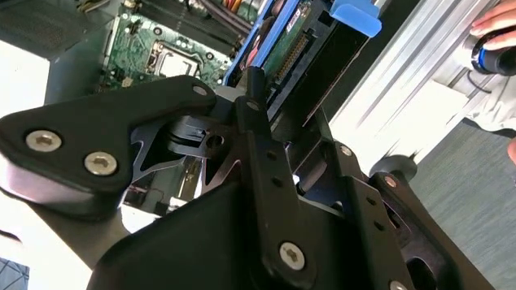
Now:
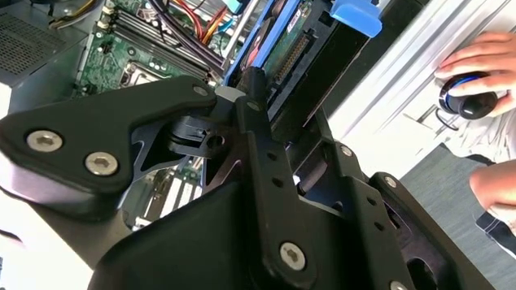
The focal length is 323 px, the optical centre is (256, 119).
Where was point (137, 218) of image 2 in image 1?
[172, 199]
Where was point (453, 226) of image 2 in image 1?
[479, 213]
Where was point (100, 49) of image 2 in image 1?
[127, 30]
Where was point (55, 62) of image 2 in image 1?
[86, 41]
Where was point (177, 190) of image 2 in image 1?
hidden
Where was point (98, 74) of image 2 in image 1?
[125, 57]
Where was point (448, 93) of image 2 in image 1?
[481, 51]
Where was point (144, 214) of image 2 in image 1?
[178, 195]
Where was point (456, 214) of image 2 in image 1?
[482, 199]
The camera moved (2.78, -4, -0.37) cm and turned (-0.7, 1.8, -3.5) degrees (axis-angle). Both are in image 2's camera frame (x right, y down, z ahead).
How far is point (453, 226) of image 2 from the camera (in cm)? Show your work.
Match in image 1: (479, 213)
Lens distortion: small
With the camera's turn undone = (479, 213) rotated by (0.7, -1.8, 3.5) degrees = (458, 220)
Disparity in y = 220 − 226 = -6 px, too small to triangulate
Depth ≈ 186.2 cm
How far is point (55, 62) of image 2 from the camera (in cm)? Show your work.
Match in image 1: (86, 41)
Lens distortion: small
With the camera's turn undone = (86, 41) rotated by (0.7, -1.8, 3.5) degrees = (78, 25)
Disparity in y = 25 − 62 = -37 px
Pixels from centre = 25 − 119 = -94 px
Depth = (focal length × move down − pixels from centre × move ahead) ÷ disparity = (323 × (-4) − (-94) × (-0.37)) ÷ (-37) = (-1292 − 34.78) ÷ (-37) = -1326.78 ÷ (-37) = 35.9 cm
